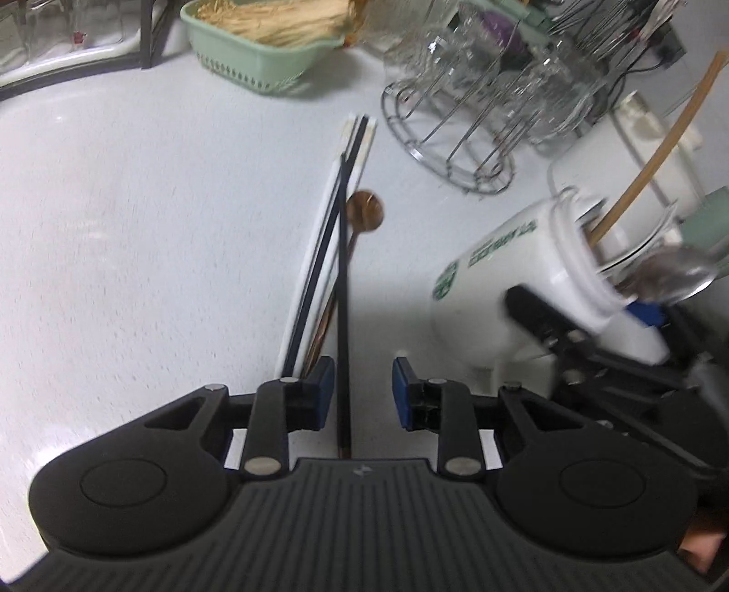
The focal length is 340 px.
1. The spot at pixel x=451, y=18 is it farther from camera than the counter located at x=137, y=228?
yes
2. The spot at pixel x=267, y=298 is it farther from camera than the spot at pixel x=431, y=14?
no
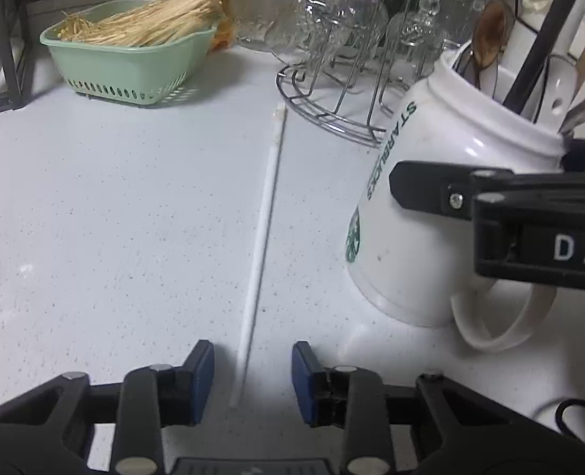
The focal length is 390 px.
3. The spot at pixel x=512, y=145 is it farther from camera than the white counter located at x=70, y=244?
no
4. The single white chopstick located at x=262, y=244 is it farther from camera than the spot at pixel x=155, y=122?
no
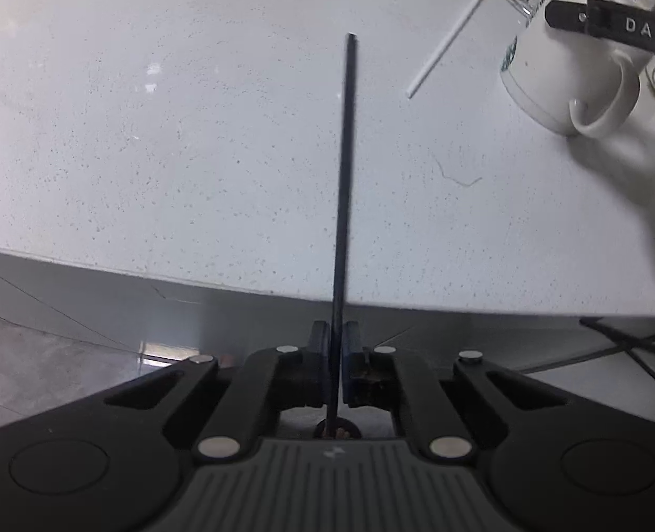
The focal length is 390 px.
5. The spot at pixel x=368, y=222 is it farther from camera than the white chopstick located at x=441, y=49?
no
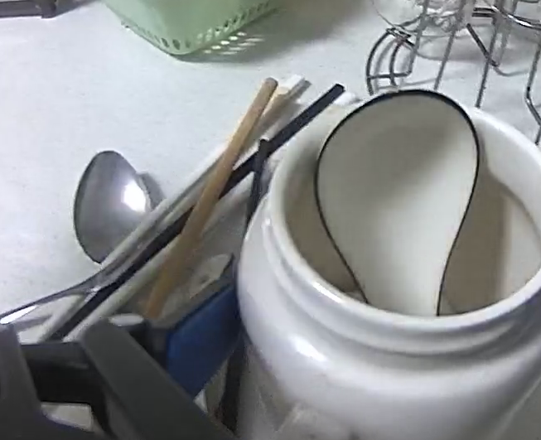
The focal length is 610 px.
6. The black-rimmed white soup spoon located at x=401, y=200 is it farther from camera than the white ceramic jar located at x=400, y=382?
yes
